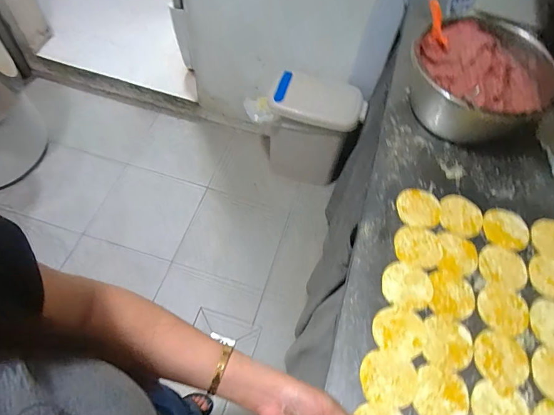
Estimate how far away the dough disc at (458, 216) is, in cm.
67.4
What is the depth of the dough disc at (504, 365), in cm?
55.4
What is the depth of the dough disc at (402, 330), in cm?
56.1
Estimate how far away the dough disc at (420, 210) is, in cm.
67.5
